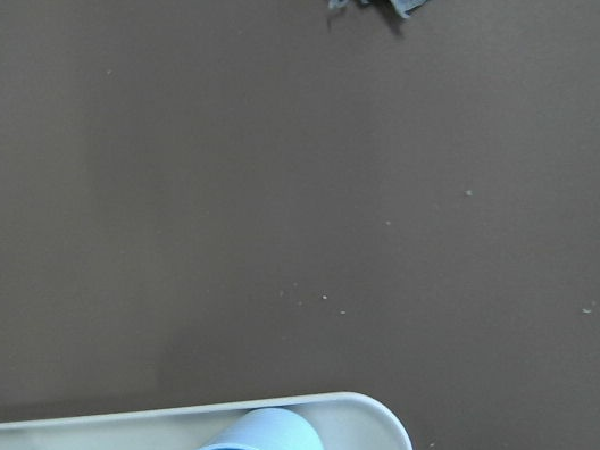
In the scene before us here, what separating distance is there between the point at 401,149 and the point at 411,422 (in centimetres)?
14.9

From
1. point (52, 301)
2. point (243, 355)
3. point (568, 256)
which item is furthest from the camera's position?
point (52, 301)

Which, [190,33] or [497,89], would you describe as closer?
[497,89]

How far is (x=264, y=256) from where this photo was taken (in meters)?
0.304

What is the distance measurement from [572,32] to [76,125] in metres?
0.287

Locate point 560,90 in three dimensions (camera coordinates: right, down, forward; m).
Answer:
(0.135, -0.070, 0.278)

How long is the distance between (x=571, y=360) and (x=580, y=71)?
0.150m

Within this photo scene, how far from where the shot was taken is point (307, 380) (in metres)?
0.298

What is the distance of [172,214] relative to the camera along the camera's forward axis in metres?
0.314

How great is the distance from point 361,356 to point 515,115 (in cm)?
15.3

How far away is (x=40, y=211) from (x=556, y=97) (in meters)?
0.308

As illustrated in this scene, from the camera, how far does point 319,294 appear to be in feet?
0.977

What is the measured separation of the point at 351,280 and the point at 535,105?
13.4 centimetres

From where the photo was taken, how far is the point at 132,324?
31.8 centimetres

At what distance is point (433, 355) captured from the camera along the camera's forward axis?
0.940 feet

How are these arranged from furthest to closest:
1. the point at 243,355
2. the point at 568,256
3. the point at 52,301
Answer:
the point at 52,301 → the point at 243,355 → the point at 568,256

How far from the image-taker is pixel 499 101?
0.283m

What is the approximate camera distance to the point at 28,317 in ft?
1.083

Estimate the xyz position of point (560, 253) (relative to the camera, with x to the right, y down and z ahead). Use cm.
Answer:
(13.5, 1.5, 27.6)

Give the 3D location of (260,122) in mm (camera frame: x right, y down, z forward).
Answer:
(-23, -60, 306)

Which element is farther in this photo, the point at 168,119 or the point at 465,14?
the point at 168,119

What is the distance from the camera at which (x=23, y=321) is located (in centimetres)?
33.1

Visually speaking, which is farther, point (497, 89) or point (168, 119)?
point (168, 119)
